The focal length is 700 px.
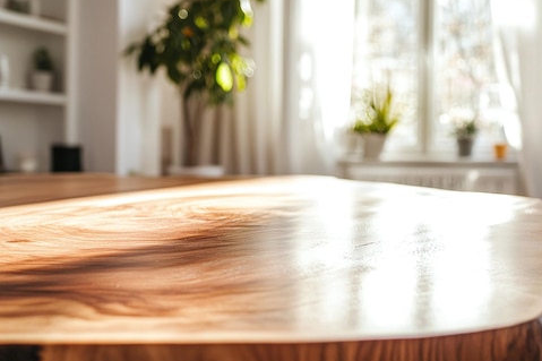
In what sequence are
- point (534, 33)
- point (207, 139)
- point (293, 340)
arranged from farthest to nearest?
1. point (207, 139)
2. point (534, 33)
3. point (293, 340)

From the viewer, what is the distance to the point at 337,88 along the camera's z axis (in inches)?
171

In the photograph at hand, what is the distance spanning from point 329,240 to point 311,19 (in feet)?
12.7

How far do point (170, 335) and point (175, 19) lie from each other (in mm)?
3871

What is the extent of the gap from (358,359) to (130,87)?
159 inches

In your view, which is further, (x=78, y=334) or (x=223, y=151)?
(x=223, y=151)

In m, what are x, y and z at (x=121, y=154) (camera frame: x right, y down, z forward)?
(-0.88, -0.15, 4.13)

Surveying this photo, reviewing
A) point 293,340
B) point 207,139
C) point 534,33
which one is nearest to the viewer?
point 293,340

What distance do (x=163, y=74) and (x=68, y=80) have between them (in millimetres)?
644

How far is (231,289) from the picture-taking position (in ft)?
1.35

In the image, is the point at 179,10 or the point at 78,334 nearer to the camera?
the point at 78,334

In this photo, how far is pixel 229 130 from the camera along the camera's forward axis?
467cm

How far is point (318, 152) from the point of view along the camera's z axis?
4.34 metres

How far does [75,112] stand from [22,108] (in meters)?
0.34

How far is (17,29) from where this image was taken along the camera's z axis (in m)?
4.18

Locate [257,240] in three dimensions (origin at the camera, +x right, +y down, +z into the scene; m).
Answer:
(-0.01, 0.05, 0.63)

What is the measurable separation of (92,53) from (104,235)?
12.1 feet

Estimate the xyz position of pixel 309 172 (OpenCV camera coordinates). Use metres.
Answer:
(0.24, -0.05, 4.35)

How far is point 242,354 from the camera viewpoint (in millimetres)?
311

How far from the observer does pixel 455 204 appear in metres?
1.07

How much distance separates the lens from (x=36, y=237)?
0.66 meters

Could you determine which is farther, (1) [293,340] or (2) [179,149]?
(2) [179,149]

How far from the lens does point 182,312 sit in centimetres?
36
